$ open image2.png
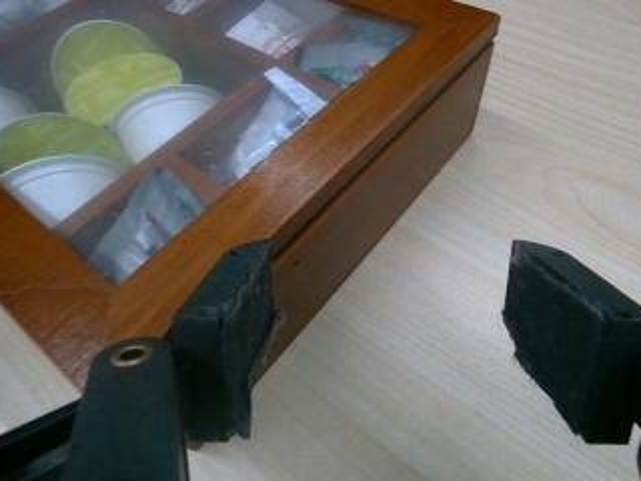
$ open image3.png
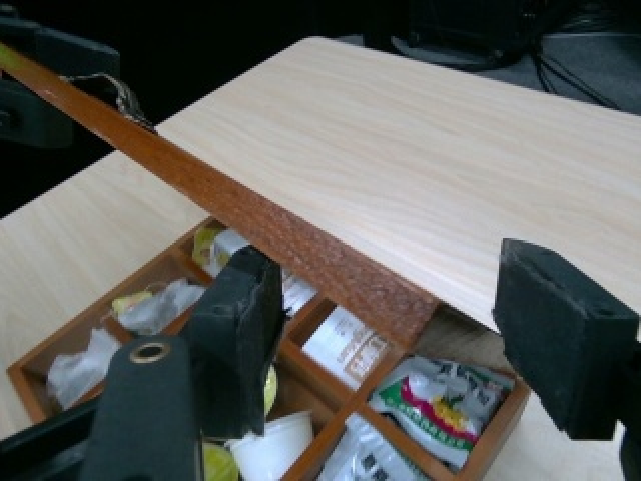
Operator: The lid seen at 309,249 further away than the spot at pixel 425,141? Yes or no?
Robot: No
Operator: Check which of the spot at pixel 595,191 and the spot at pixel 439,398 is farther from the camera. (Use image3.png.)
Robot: The spot at pixel 595,191
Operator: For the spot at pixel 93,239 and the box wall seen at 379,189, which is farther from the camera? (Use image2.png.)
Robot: The box wall seen at 379,189
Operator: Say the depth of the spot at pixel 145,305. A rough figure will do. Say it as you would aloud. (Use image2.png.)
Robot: Eleven centimetres
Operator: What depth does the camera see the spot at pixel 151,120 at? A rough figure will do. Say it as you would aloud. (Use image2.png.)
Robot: Eighteen centimetres
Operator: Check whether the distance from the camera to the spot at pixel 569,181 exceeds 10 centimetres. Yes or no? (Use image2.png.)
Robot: Yes
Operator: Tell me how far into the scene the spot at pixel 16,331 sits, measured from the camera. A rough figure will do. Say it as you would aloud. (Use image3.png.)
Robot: Thirty-nine centimetres
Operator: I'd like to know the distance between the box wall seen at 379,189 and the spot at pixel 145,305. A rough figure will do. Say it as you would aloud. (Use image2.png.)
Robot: Nine centimetres
